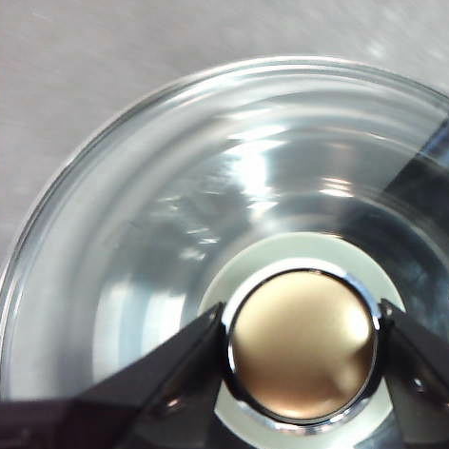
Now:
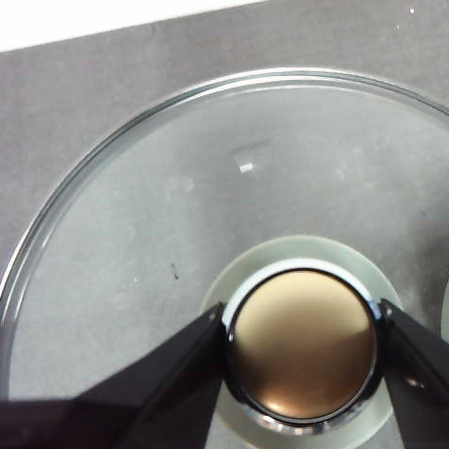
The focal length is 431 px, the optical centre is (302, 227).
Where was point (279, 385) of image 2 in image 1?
moved
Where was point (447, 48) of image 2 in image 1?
[122, 22]
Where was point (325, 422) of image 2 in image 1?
moved
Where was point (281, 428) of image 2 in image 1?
moved
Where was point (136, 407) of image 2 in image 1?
on the gripper
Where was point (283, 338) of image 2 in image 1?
moved
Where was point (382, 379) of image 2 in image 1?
on the gripper
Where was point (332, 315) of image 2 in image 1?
moved
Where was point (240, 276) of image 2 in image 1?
moved
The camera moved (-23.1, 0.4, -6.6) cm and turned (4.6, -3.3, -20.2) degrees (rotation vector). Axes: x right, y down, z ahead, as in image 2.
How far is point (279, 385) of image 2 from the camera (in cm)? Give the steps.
In image 1: it moved, so can't triangulate
Estimated depth ≈ 10.6 cm
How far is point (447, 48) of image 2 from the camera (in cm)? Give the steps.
In image 1: (122, 22)
Lens distortion: small
Corrected for the turn = (122, 22) rotated by (-4.6, 3.3, 20.2) degrees = (227, 23)
Disparity in x = 227 − 447 = -220 px
Pixels from centre = 227 − 302 = -75 px
Depth = (focal length × move right − pixels from centre × move ahead) / disparity = (431 × (-23.1) − (-75) × (-6.6)) / (-220) = (-9956.1 − 495) / (-220) = -10451.1 / (-220) = 47.5 cm
